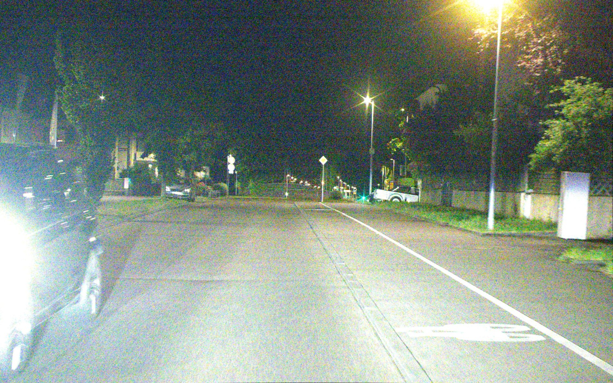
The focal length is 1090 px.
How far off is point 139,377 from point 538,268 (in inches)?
413

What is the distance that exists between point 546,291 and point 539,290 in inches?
4.3

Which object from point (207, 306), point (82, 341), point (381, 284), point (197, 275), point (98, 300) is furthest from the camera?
point (197, 275)

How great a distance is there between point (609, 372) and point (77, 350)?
4400mm

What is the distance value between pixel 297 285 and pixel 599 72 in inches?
653

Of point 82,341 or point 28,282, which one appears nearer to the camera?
point 28,282

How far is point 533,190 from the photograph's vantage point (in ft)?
111

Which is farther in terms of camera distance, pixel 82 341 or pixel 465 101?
pixel 465 101

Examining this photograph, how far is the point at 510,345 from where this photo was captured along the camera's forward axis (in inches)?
381

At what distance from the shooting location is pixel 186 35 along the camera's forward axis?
180 feet

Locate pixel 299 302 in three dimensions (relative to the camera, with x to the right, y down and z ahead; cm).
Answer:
(-6, 136, 1300)

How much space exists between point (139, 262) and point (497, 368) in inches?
426

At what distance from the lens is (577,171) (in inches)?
1045

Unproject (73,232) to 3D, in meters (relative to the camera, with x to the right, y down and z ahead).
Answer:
(-1.96, 0.38, 9.27)

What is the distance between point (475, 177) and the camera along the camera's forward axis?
144ft

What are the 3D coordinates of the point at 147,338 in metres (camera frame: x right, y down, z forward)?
(-1.44, 1.38, 10.06)

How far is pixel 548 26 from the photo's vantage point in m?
28.8

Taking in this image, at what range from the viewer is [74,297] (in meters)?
9.78

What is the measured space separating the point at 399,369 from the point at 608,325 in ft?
10.3

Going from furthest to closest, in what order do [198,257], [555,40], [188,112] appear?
1. [188,112]
2. [555,40]
3. [198,257]

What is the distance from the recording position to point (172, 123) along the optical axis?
179 feet

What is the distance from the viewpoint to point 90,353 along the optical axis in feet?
30.2
